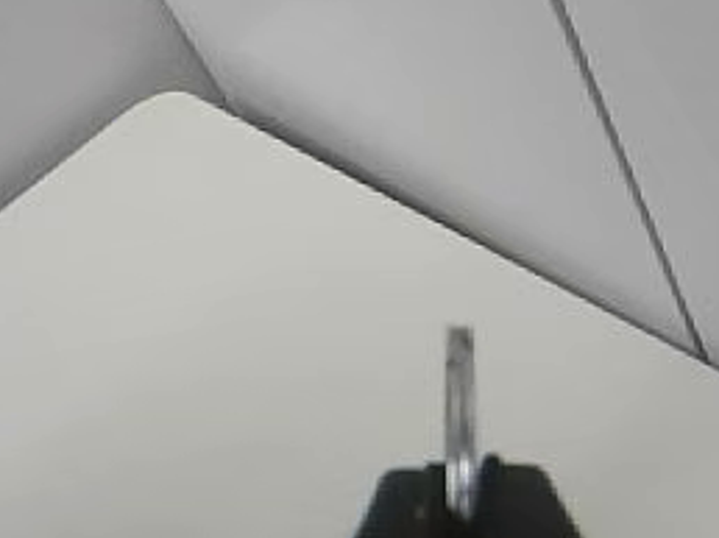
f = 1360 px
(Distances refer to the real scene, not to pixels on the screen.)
Please compute the straight-line distance between pixel (503, 305) and pixel (29, 455). Answer in a sentence.
Answer: Measured in 3D, the distance from pixel (503, 305) to pixel (29, 455) is 0.220 meters.
What's the depth to pixel (503, 305)? Answer in a sentence.
Answer: The image puts pixel (503, 305) at a depth of 0.514 meters.
For this image, determine the depth of pixel (324, 321). Answer in a sentence.
Answer: Pixel (324, 321) is at a depth of 0.560 meters.
Can you tell how far pixel (263, 1) is from the camera? Answer in a sentence.
Answer: Seen from the camera, pixel (263, 1) lies at a depth of 0.609 meters.
